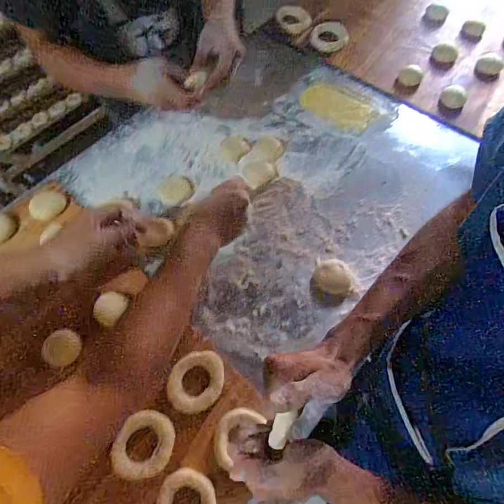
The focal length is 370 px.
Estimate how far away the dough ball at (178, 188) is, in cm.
65.0
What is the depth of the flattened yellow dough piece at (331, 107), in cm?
74.8
